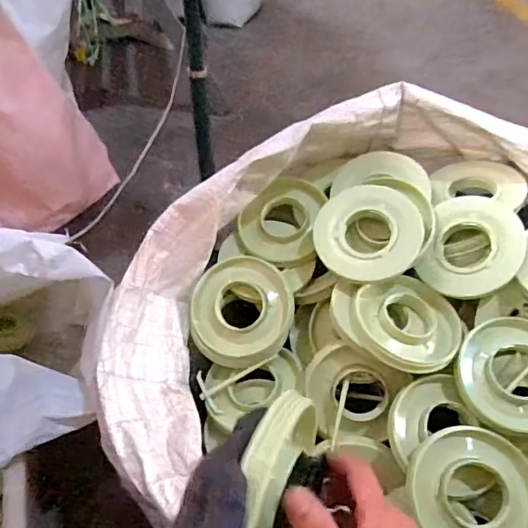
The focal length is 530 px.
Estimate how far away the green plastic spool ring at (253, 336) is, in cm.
69.2
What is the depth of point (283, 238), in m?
0.707
